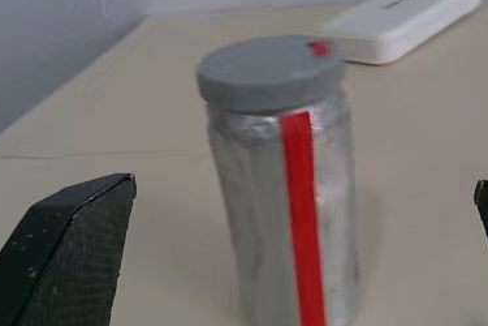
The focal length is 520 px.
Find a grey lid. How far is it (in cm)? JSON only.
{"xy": [270, 74], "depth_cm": 16.4}
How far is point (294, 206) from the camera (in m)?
0.177
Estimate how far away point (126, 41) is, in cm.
68.1
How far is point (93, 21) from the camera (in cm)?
74.8
